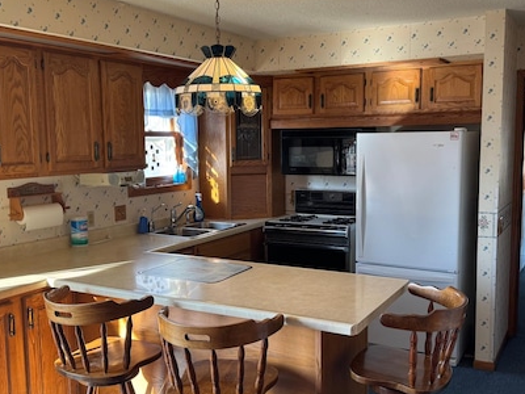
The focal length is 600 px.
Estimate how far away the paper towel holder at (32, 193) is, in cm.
363.7
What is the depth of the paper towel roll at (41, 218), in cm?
361.7
